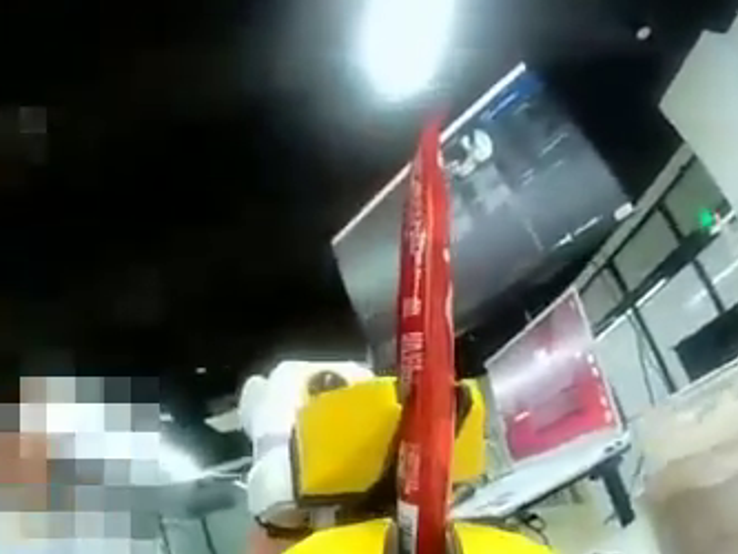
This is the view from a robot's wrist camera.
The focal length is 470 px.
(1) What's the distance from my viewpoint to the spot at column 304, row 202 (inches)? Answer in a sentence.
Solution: In this image, the depth of the spot at column 304, row 202 is roughly 106.1in.
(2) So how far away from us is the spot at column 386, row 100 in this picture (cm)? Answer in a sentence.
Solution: In this image, the depth of the spot at column 386, row 100 is roughly 221.0cm.
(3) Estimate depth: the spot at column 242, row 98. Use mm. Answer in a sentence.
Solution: In this image, the depth of the spot at column 242, row 98 is roughly 1995mm.
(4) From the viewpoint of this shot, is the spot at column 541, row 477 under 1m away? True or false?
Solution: True
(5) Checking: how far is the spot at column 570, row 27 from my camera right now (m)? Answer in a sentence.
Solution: The spot at column 570, row 27 lies at roughly 1.996m from the camera.
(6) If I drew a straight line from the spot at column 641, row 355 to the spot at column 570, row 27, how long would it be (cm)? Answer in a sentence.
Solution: The Euclidean distance from the spot at column 641, row 355 to the spot at column 570, row 27 measures 320.3cm.
